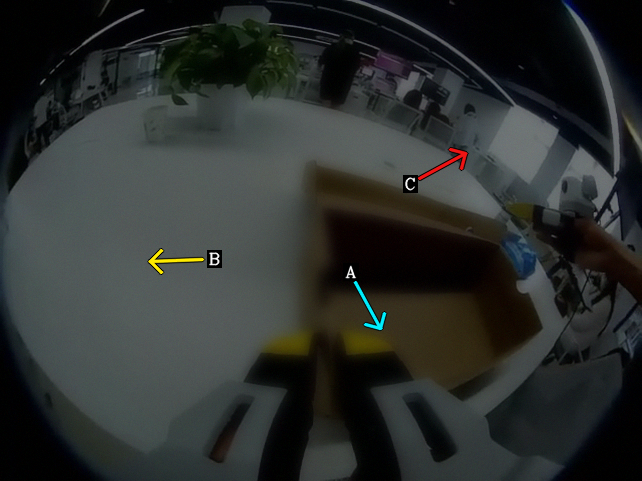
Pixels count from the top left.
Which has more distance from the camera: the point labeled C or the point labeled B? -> It's the point labeled C.
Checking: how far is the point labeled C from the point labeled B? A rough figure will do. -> About 406 cm apart.
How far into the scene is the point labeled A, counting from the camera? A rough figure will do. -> It's 19 cm away.
